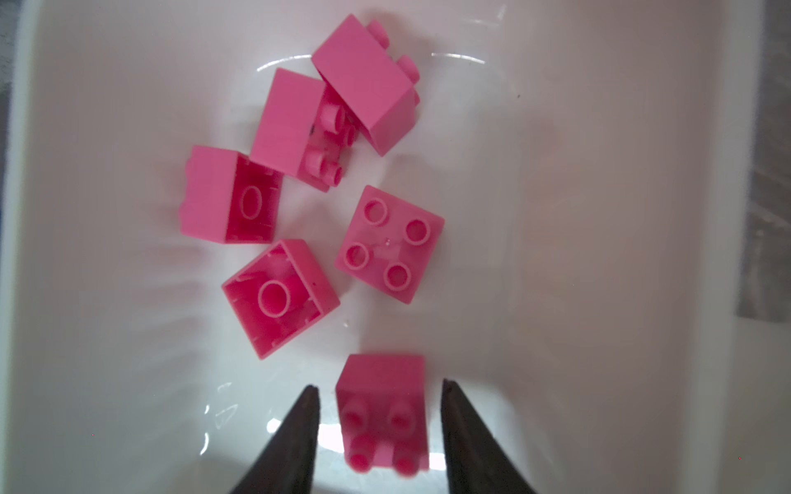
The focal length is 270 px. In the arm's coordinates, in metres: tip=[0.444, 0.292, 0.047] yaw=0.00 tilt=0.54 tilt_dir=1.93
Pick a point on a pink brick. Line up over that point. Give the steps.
Pink brick: at (381, 393)
Spot straight below the gripper: (373, 398)
Error right in the image: about 0.004 m
Error up in the image: about 0.006 m
Image right, in the arm's axes = (cos(yaw), sin(yaw)) = (cos(0.00), sin(0.00)) = (1.000, 0.000)
Image up, in the arm's axes = (-sin(yaw), cos(yaw)) = (0.000, 1.000)
Move = error right * image right + error up * image up = 0.004 * (1.000, 0.000) + 0.006 * (0.000, 1.000) = (0.004, 0.006) m
New position = tip + move = (0.444, 0.292) + (0.004, 0.006) = (0.448, 0.298) m
Length of the move = sqrt(0.004^2 + 0.006^2) = 0.007 m
Already lined up (within 0.02 m)? 0.007 < 0.02, so yes
